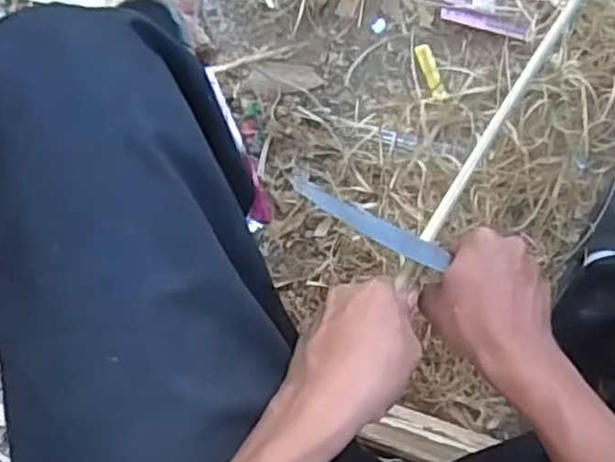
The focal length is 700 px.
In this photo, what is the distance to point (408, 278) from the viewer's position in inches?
18.45

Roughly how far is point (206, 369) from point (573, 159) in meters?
0.614

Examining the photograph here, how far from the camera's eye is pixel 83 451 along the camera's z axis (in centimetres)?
35.6

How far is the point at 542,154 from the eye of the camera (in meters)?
0.826

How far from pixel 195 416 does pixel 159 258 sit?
84 millimetres

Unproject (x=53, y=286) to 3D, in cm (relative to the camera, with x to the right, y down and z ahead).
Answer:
(-11.7, 2.8, 35.5)

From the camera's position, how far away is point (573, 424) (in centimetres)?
37.2

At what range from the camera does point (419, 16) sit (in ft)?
2.868

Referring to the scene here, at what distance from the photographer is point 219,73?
857mm

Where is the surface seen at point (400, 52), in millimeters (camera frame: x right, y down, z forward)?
(120, -218, 872)

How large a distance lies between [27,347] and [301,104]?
549 millimetres

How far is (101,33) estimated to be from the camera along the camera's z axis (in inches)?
14.42

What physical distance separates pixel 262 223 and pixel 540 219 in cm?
33.3

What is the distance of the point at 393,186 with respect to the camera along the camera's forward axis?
817 mm

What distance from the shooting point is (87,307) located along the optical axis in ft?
1.161

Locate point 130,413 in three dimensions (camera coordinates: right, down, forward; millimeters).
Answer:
(-84, 91, 356)

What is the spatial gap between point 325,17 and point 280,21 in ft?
0.179
